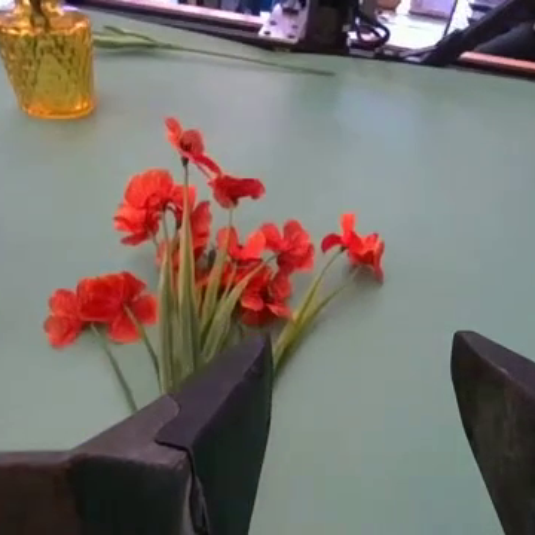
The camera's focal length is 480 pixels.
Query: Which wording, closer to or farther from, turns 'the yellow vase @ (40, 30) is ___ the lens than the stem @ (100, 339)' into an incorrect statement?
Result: closer to
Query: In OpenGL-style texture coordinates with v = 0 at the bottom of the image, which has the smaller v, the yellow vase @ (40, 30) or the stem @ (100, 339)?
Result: the stem
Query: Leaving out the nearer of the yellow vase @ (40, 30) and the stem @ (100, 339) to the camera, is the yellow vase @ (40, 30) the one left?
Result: yes
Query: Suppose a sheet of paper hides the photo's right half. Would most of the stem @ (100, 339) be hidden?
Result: no
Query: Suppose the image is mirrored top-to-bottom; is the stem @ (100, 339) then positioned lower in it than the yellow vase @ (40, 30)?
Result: no
